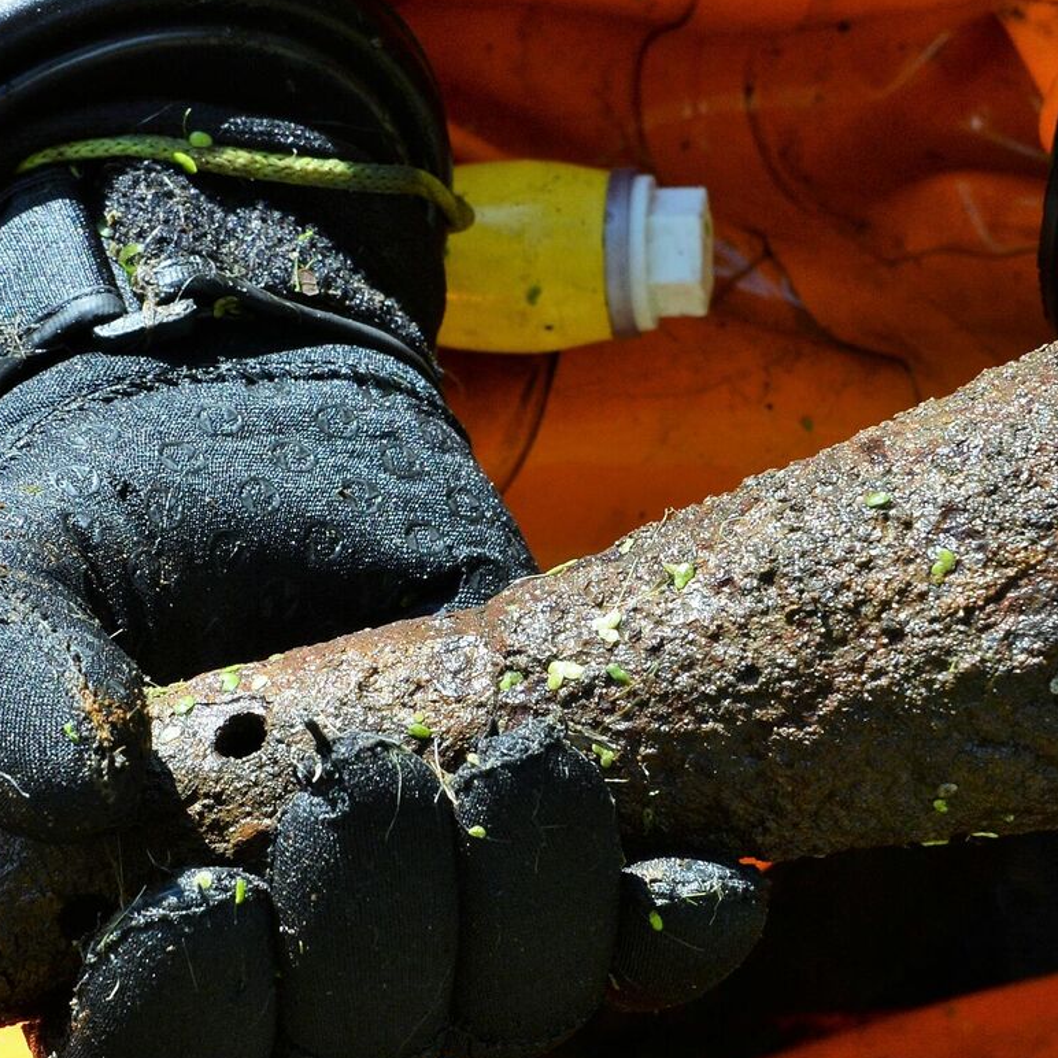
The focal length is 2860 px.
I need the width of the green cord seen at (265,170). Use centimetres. 0.4 centimetres.
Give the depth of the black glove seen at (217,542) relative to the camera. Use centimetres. 47.2 centimetres.
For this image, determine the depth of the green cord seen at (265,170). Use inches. 20.2 inches.
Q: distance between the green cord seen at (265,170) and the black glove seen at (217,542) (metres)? 0.079 metres.
